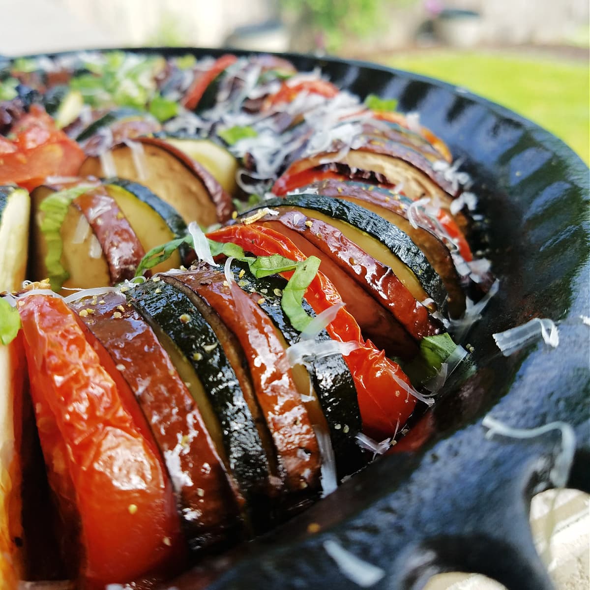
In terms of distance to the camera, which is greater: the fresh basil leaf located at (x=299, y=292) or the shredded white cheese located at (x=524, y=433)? The fresh basil leaf.
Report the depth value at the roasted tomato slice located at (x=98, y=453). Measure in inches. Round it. 6 in.
